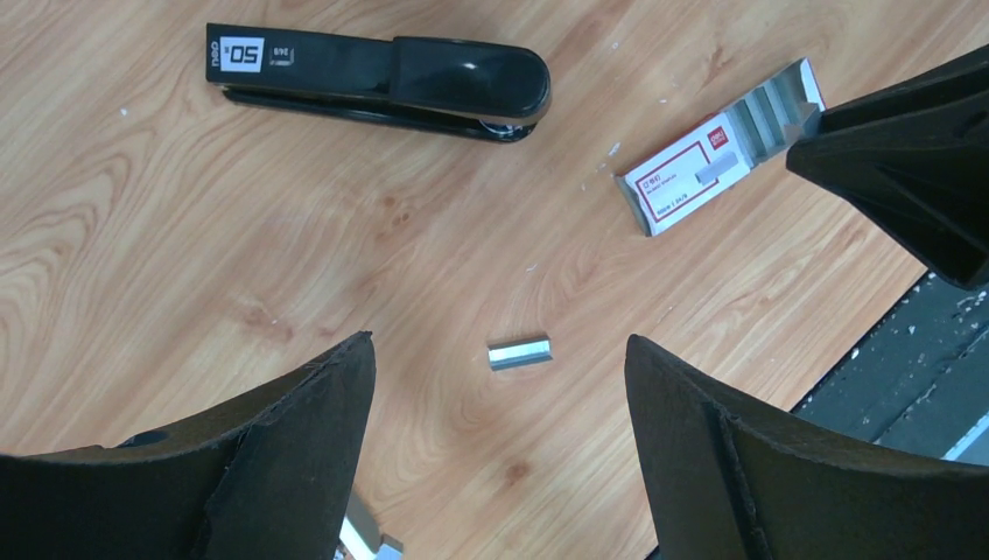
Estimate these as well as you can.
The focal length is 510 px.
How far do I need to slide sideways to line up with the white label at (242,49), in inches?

4.2 in to the left

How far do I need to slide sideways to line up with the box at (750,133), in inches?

5.5 in to the right

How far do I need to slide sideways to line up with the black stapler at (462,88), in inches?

0.6 in to the left

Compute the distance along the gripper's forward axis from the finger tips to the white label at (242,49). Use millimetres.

123 mm

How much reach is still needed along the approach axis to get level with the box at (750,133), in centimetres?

16.2 cm

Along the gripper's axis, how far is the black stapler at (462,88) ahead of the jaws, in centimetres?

10.3 cm

